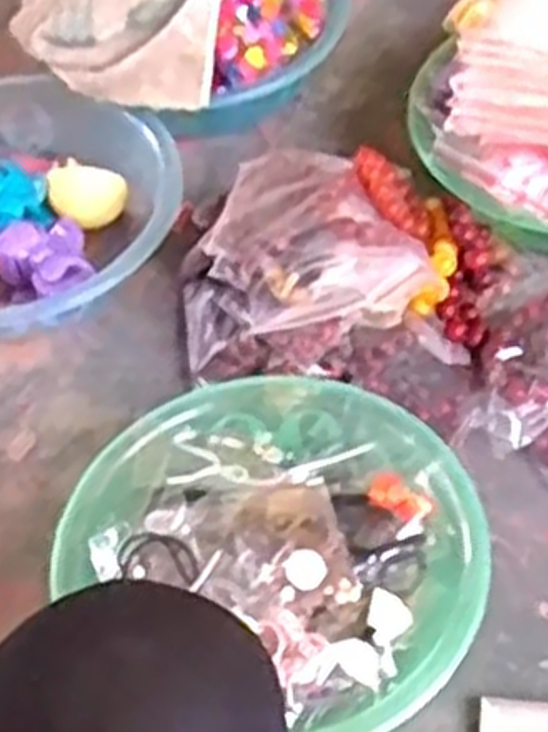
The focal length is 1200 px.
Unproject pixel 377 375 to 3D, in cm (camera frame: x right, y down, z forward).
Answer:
(6.8, 0.6, 78.3)

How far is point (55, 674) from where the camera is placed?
1.426ft

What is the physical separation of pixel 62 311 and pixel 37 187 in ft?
0.417

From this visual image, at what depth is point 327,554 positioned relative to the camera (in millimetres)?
648

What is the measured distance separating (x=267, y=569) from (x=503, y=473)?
0.183 metres

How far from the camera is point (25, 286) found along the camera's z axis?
0.875m

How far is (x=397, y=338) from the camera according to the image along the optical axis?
0.772 m

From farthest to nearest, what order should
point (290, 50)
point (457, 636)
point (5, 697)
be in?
point (290, 50) > point (457, 636) > point (5, 697)

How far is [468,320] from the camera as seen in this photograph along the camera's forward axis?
800 mm

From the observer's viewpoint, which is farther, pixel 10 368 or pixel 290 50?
pixel 290 50

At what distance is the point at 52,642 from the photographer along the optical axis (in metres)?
0.451

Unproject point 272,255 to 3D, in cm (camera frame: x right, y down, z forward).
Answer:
(0.0, -6.8, 76.3)

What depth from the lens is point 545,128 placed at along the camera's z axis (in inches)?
30.61

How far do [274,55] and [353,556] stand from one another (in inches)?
16.53

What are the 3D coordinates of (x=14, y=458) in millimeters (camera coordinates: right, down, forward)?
(-170, 62, 797)

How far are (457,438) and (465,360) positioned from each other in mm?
55

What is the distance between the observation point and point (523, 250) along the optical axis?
33.34 inches

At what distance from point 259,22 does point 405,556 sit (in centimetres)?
43.6

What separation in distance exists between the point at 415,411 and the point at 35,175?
33.5cm

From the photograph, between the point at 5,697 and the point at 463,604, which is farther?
the point at 463,604

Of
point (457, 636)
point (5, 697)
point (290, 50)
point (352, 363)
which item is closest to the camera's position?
point (5, 697)

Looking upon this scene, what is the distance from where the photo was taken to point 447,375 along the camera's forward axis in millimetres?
775
